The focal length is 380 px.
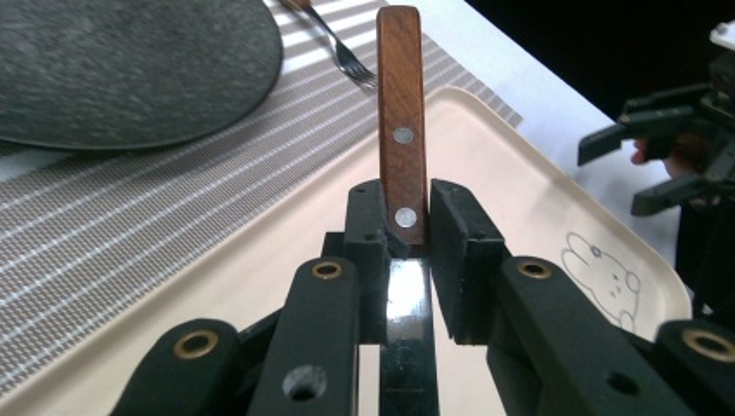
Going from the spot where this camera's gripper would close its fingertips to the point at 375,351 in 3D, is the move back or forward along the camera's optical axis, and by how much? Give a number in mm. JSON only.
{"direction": "forward", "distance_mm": 74}

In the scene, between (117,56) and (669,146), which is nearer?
(117,56)

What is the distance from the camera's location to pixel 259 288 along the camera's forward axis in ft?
0.587

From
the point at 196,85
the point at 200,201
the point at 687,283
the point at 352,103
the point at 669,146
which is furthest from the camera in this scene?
the point at 687,283

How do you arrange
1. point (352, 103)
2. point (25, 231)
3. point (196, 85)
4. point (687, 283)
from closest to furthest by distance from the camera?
point (25, 231) < point (196, 85) < point (352, 103) < point (687, 283)

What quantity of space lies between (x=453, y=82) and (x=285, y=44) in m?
0.162

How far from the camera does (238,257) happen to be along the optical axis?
7.16 inches

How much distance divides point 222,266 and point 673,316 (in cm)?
33.2

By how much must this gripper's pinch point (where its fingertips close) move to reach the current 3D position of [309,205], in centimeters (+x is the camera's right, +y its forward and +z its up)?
(-4.3, 10.5, 0.4)

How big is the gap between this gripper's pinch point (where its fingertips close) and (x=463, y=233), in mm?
38

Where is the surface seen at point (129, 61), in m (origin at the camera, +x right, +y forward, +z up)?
(-0.135, 0.212, 0.083)

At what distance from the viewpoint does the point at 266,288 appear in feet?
0.593

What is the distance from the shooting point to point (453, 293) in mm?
79

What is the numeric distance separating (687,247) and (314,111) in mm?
383

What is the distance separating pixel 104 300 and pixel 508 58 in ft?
1.476

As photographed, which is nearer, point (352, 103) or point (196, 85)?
point (196, 85)

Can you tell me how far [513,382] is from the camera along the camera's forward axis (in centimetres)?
6.8

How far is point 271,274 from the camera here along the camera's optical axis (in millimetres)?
185

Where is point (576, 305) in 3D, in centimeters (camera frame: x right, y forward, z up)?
(3.4, 6.1, -1.6)

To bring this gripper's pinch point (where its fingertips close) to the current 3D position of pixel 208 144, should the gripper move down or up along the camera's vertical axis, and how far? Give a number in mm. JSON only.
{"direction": "up", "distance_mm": 38}

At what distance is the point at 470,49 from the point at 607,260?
0.847 feet

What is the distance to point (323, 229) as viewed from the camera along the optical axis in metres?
0.211

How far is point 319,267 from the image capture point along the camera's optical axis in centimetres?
7.2

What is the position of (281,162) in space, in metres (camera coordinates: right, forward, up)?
(-0.052, 0.230, 0.028)

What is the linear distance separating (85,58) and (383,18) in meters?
0.175

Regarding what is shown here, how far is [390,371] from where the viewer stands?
3.25 inches

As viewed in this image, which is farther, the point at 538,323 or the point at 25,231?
the point at 25,231
